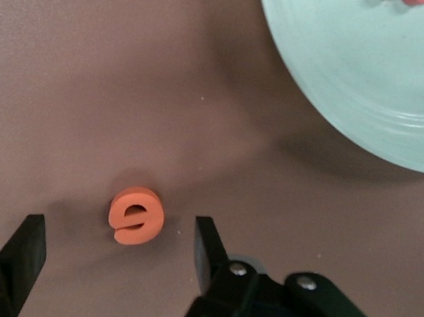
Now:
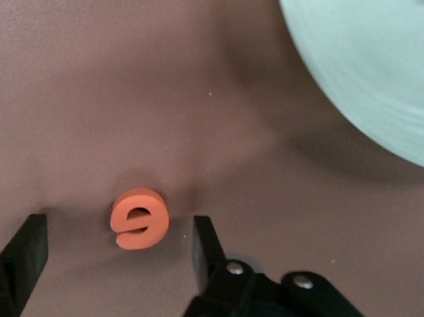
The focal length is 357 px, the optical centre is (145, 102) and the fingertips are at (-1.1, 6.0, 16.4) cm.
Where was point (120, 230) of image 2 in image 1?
[118, 227]
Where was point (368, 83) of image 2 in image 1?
[349, 87]
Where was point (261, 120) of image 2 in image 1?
[251, 123]
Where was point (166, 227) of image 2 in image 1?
[161, 223]
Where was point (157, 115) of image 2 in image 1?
[153, 118]
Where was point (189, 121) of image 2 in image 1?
[183, 124]
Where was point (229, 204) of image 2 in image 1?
[221, 202]
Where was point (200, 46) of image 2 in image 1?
[193, 53]
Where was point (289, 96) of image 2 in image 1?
[276, 100]
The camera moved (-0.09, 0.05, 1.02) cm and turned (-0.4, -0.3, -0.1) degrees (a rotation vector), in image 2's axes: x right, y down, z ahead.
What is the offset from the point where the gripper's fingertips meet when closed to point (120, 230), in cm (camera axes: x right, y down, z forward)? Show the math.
In image 1: (118, 227)
Lens distortion: small
Corrected for the turn = (118, 227) rotated by (0.4, 0.3, 0.1) degrees = (120, 224)
Shift in y = 224 − 230 = -6 px, too small to triangulate
Depth ≈ 15.6 cm
Right of the camera = (x − centre x) × depth ÷ focal length = (120 − 145) × 15.6 ÷ 357 = -1.1 cm
Down from the camera = (y − centre y) × depth ÷ focal length = (230 − 102) × 15.6 ÷ 357 = 5.6 cm
Offset = (right, down, depth) − fingertips = (-1.1, 5.6, 15.6) − (-1.1, 6.0, 16.4) = (0.0, -0.4, -0.8) cm
Between the fingers? yes
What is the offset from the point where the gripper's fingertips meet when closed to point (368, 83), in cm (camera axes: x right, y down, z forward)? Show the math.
In image 1: (349, 87)
Lens distortion: small
Corrected for the turn = (349, 87) rotated by (0.4, 0.3, 0.1) degrees = (352, 85)
Shift in x = 352 − 368 = -16 px
Pixels from centre = 352 − 145 = 207 px
Depth = (focal length × move right − pixels from centre × move ahead) ÷ shift = (357 × (-0.09) − 207 × 1.02) ÷ (-16) = (-32.13 − 211.14) ÷ (-16) = -243.27 ÷ (-16) = 15.2 cm
Right of the camera = (x − centre x) × depth ÷ focal length = (368 − 145) × 15.2 ÷ 357 = 9.5 cm
Down from the camera = (y − centre y) × depth ÷ focal length = (83 − 102) × 15.2 ÷ 357 = -0.8 cm
Offset = (right, down, depth) − fingertips = (9.5, -0.8, 15.2) − (-1.1, 6.0, 16.4) = (10.6, -6.8, -1.2) cm
Between the fingers? no
